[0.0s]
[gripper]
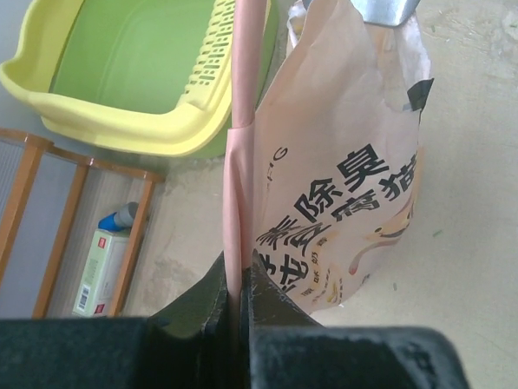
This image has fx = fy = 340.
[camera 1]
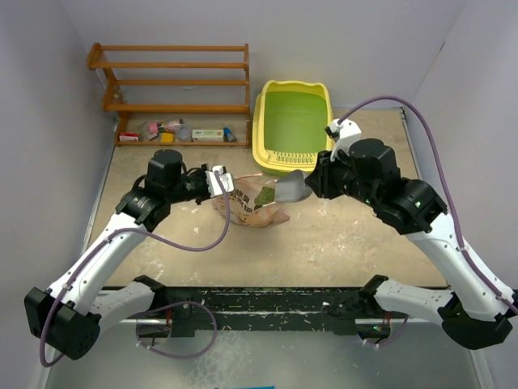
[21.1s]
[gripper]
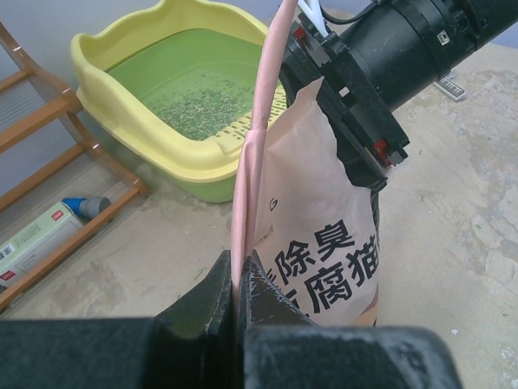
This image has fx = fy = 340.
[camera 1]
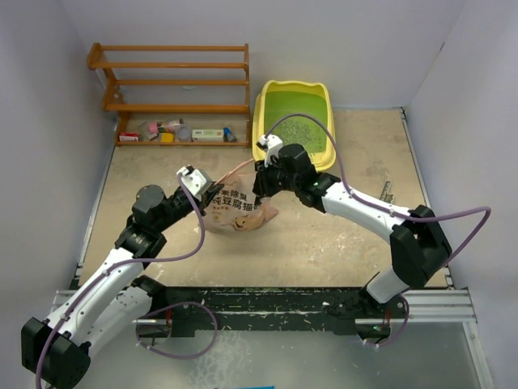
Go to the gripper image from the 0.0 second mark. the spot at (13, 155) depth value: 44 cm
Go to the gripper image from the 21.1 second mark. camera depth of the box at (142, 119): 41 cm
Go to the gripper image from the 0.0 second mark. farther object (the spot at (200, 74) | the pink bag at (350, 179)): the spot at (200, 74)
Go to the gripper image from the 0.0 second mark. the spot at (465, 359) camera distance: 29 cm
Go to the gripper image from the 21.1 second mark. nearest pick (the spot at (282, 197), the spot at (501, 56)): the spot at (282, 197)
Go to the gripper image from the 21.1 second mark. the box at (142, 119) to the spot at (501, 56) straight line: 61 cm
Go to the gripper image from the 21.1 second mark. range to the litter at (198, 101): 61 cm
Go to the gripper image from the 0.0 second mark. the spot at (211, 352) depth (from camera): 6 cm
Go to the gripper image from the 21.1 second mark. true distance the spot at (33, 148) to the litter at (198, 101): 28 cm
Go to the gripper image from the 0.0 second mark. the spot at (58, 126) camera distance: 47 cm
